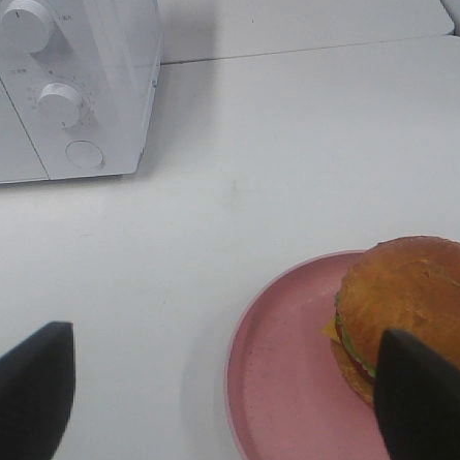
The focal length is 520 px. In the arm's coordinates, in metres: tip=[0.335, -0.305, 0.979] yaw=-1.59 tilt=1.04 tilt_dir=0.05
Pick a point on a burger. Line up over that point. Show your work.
Burger: pixel (422, 304)
Spot straight below the gripper: below the picture
Error right in the picture ~ 0.094 m
Error up in the picture ~ 0.096 m
Picture right, in the arm's axes = (cos(yaw), sin(yaw)) = (cos(-1.59), sin(-1.59)) = (-0.019, -1.000)
Picture up, in the arm's axes = (-sin(yaw), cos(yaw)) = (1.000, -0.019)
Move = error right * picture right + error up * picture up = 0.094 * (-0.019, -1.000) + 0.096 * (1.000, -0.019) = (0.094, -0.096) m
Goal = tip + move = (0.335, -0.305) + (0.094, -0.096) = (0.429, -0.401) m
Distance to move = sqrt(0.094**2 + (-0.096)**2) = 0.134 m
Lined up already (within 0.02 m)? 0.134 >= 0.02, so no
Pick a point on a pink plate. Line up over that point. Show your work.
Pink plate: pixel (276, 400)
Spot straight below the gripper: below the picture
Error right in the picture ~ 0.010 m
Error up in the picture ~ 0.078 m
Picture right, in the arm's axes = (cos(yaw), sin(yaw)) = (cos(-1.59), sin(-1.59)) = (-0.019, -1.000)
Picture up, in the arm's axes = (-sin(yaw), cos(yaw)) = (1.000, -0.019)
Move = error right * picture right + error up * picture up = 0.010 * (-0.019, -1.000) + 0.078 * (1.000, -0.019) = (0.078, -0.011) m
Goal = tip + move = (0.335, -0.305) + (0.078, -0.011) = (0.413, -0.316) m
Distance to move = sqrt(0.078**2 + (-0.011)**2) = 0.079 m
Lined up already (within 0.02 m)? 0.079 >= 0.02, so no
